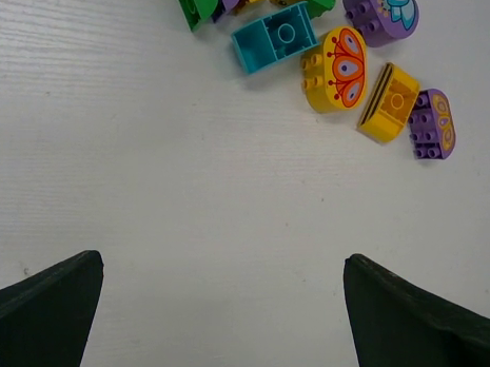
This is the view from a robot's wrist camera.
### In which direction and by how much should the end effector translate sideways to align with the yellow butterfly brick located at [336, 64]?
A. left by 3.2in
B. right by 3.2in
B

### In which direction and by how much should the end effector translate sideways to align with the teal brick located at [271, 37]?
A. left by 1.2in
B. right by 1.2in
B

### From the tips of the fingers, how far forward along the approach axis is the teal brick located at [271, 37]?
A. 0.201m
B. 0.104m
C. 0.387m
A

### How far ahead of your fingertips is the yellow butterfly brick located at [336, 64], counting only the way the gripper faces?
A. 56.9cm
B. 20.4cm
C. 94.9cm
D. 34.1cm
B

